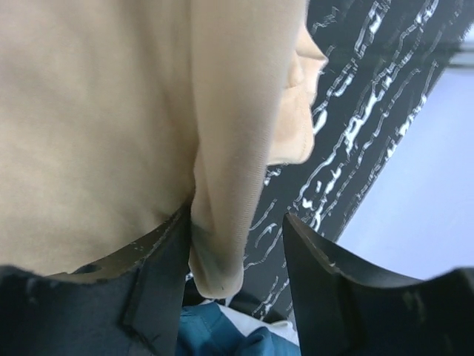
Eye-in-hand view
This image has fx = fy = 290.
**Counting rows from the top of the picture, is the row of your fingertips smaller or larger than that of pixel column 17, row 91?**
Larger.

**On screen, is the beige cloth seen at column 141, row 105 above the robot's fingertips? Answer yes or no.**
Yes.

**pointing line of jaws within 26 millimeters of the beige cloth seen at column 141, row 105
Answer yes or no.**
No.

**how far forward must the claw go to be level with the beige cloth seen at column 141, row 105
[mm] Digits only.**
40

